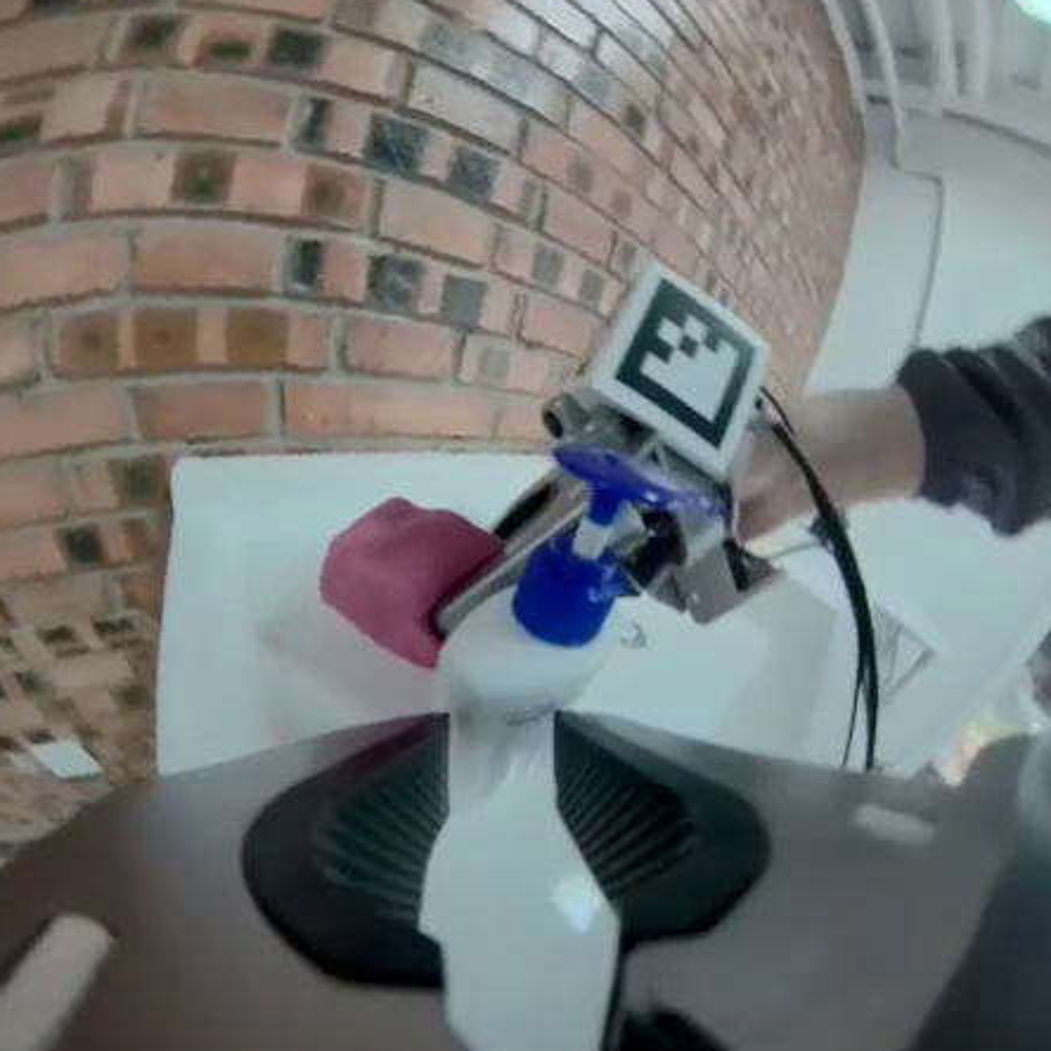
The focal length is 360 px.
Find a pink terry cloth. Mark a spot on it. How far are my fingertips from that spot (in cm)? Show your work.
Where the fingertips would meet: pixel (514, 710), depth ≈ 11.0 cm
Pink terry cloth: pixel (401, 557), depth ≈ 16.5 cm
Forward = object depth - fingertip depth = 16.5 - 11.0 = 5.5 cm
Right of the fingertips ≈ -5.0 cm
Down from the fingertips ≈ -4.8 cm
Straight-line distance = √(forward² + right² + down²) = √(5.5² + (-5.0)² + (-4.8)²) = 8.8 cm
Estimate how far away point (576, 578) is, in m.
0.095
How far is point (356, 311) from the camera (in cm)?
27.1
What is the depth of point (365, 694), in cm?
20.9
